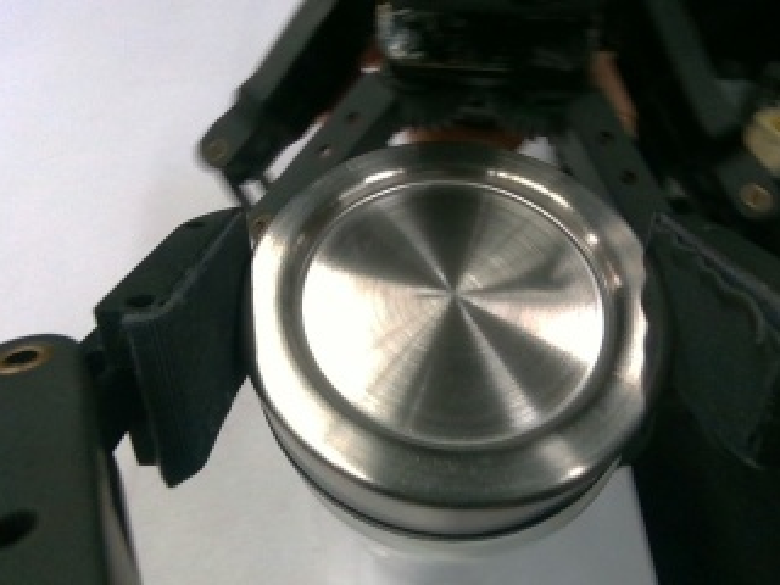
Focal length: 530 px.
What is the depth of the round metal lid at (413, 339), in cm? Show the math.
True size: about 6.8 cm
Opposite edges: (258, 347), (645, 329)
Size in the image = sqrt((645 - 258)^2 + (347 - 329)^2) = 387 px
Depth = focal length * true size / size in the image = 530 * 6.8 / 387 = 9.3 cm
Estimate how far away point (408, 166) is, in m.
0.110
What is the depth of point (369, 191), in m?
0.108
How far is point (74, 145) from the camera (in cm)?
32.7
